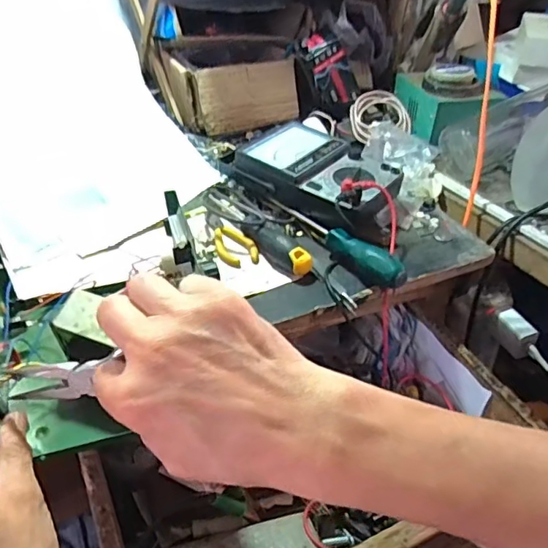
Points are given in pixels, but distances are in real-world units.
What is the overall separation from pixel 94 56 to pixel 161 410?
0.536 meters

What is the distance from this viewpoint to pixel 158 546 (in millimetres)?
492

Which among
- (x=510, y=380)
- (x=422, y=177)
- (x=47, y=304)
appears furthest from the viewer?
(x=510, y=380)

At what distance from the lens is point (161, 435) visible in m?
0.258

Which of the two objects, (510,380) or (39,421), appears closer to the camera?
(39,421)

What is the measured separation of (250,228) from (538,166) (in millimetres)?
315

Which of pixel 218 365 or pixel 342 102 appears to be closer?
pixel 218 365

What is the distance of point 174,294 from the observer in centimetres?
28.2

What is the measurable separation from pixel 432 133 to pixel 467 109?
0.051 metres

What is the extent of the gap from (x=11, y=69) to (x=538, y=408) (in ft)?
2.736

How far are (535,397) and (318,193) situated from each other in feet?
1.622

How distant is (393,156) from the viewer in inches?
26.75

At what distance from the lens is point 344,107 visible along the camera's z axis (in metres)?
0.732

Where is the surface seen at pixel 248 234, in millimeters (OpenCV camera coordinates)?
(-27, -42, 559)

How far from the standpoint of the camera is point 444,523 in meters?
0.251

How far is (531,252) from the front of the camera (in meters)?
0.566

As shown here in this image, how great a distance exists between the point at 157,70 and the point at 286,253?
427 mm

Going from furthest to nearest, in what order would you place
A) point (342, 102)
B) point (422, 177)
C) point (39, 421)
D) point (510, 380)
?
point (510, 380)
point (342, 102)
point (422, 177)
point (39, 421)

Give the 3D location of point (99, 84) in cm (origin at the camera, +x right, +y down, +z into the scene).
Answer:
(-21.2, -23.0, 64.9)

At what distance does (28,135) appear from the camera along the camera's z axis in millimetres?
605

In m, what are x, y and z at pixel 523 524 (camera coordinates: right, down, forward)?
(0.117, 0.118, 0.252)

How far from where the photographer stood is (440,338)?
22.77 inches

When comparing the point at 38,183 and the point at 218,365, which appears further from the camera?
the point at 38,183
